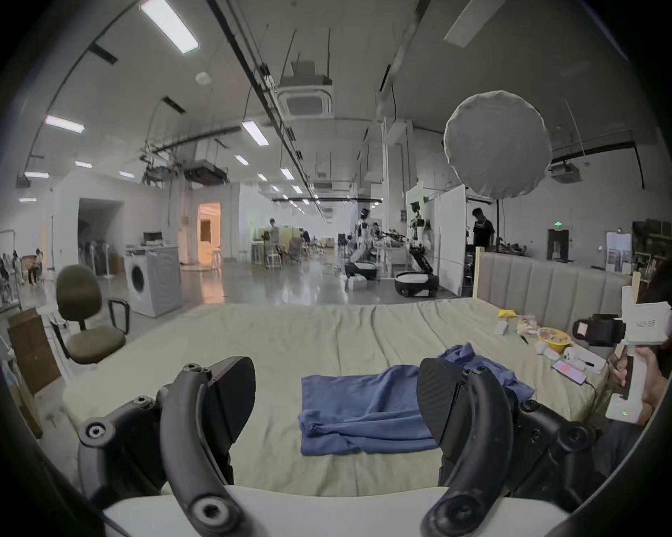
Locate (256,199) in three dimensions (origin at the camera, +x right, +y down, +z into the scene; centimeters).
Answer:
(-315.8, -272.2, 740.0)

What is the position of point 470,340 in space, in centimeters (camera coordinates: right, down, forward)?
(57.8, 31.3, 72.0)

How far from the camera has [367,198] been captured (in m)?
7.55

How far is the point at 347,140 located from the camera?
7.06m

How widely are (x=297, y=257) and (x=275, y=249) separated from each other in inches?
36.37

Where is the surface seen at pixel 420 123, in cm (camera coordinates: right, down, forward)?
(293.1, -503.2, 546.6)

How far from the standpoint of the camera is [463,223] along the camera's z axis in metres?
2.63

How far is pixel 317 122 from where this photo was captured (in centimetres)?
597.0

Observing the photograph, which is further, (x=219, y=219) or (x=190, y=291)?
(x=219, y=219)

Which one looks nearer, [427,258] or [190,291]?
[190,291]

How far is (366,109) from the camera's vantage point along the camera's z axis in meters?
5.14

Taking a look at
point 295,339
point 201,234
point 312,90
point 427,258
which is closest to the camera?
point 295,339

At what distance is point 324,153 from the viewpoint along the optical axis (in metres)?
7.77

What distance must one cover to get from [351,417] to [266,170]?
8.74 meters

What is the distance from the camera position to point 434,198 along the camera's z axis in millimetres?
3742

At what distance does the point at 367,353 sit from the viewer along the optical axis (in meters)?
0.70

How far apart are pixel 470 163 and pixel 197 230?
8.14 meters

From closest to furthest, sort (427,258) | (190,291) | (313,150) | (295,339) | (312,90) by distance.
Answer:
1. (295,339)
2. (312,90)
3. (190,291)
4. (427,258)
5. (313,150)

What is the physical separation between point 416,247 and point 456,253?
0.70 metres

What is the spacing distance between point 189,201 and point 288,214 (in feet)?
13.40

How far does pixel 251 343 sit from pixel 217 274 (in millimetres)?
5008

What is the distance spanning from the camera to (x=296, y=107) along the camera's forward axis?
2823 mm

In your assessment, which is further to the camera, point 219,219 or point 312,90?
point 219,219
